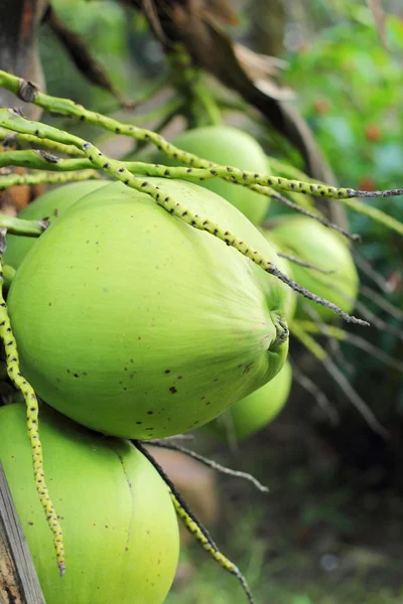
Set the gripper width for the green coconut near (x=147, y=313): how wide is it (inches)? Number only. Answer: 7.4
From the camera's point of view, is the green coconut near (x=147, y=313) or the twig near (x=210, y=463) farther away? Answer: twig
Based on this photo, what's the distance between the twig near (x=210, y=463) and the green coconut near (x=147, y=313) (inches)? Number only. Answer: 9.0
